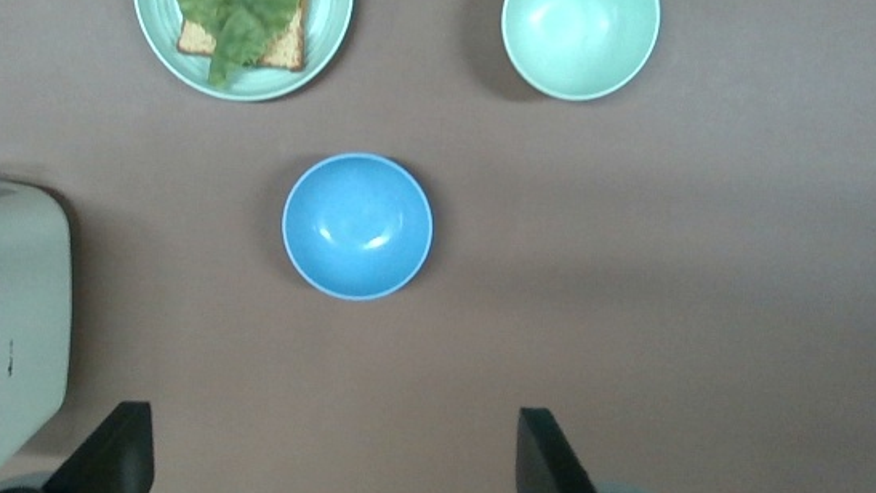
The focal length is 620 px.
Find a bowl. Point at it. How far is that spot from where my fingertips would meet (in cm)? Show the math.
Where the fingertips would meet: pixel (336, 441), depth: about 16.4 cm
Bowl: pixel (582, 15), depth: about 56.9 cm
Ahead = object depth - fingertip depth = 56.9 - 16.4 = 40.5 cm
Right of the fingertips: about 20.1 cm
Down from the fingertips: about -23.9 cm
Distance = sqrt(ahead^2 + right^2 + down^2) = sqrt(40.5^2 + 20.1^2 + (-23.9)^2) = 51.1 cm
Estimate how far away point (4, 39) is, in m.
0.590
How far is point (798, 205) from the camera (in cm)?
60.5
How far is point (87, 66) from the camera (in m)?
0.594
